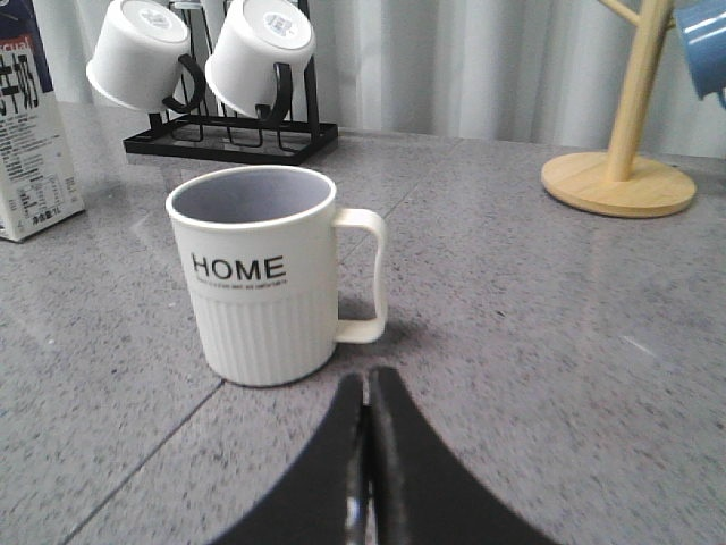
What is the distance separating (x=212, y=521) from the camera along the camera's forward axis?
228 mm

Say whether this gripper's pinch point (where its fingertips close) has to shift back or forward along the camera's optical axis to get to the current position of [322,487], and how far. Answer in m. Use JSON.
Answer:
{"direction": "back", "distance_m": 0.043}

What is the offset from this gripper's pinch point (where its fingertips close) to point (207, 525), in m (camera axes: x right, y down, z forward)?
(-0.064, 0.075, 0.110)

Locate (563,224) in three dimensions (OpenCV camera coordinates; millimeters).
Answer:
(166, -29, 457)

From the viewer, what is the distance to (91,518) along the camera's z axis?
23.1 cm

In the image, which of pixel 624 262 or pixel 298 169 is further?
pixel 624 262

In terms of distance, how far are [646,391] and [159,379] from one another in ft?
0.834

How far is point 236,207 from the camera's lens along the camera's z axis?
30.2cm

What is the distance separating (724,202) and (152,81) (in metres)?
0.563

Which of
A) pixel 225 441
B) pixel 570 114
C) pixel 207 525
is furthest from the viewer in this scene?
pixel 570 114

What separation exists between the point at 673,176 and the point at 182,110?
0.507 meters

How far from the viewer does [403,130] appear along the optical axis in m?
0.729

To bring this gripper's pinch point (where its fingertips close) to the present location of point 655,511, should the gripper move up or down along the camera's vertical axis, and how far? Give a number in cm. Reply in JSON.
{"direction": "down", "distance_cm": 6.9}

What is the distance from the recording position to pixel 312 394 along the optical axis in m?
0.290

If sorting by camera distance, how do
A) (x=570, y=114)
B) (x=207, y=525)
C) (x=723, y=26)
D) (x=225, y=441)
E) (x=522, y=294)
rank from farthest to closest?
1. (x=570, y=114)
2. (x=723, y=26)
3. (x=522, y=294)
4. (x=225, y=441)
5. (x=207, y=525)

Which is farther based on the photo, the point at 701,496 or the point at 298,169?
the point at 298,169

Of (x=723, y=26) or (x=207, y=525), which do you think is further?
(x=723, y=26)

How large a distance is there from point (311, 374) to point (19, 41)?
1.131ft

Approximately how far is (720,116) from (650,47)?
0.741ft

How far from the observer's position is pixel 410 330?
33.6 cm

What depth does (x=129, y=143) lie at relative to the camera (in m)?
0.660

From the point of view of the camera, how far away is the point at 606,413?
0.893 ft

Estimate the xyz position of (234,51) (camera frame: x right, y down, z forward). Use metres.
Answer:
(-0.117, -0.194, 0.525)

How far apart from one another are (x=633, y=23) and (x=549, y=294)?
23.9 centimetres

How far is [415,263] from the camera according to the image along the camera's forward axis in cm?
40.8

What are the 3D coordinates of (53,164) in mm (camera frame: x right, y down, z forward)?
(-258, -80, 475)

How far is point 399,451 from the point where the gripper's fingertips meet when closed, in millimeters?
35
